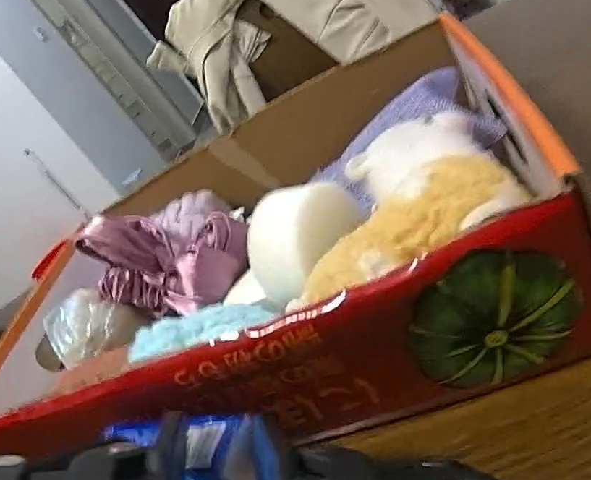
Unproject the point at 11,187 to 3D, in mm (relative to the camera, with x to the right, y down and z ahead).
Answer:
(-1597, -332, 2761)

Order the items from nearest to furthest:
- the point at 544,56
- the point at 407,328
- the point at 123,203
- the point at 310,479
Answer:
the point at 310,479
the point at 407,328
the point at 544,56
the point at 123,203

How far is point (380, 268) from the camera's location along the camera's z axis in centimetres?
18.8

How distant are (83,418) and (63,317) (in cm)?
13.7

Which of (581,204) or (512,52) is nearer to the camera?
(581,204)

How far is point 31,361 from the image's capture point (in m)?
0.313

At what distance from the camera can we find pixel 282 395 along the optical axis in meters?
0.188

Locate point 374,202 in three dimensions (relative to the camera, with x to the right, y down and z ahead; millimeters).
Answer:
(36, -17, 246)

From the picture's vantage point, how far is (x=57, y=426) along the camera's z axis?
0.218 metres

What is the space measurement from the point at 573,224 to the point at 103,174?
289.0 centimetres

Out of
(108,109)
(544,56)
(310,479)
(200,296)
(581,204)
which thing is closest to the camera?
(310,479)

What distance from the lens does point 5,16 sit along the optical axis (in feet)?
8.508

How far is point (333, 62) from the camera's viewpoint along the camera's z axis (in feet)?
3.379

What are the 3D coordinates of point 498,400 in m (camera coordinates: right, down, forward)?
(0.076, 0.056, 0.180)

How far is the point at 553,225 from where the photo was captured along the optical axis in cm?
14.0

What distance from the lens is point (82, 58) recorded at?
10.546 feet

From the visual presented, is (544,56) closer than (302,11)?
Yes

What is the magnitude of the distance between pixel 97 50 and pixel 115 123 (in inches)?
32.69

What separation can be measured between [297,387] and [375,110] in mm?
226

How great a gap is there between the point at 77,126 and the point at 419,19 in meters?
2.355

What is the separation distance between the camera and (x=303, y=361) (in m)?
0.176

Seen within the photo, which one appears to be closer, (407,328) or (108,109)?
(407,328)

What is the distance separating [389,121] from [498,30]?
0.741 feet
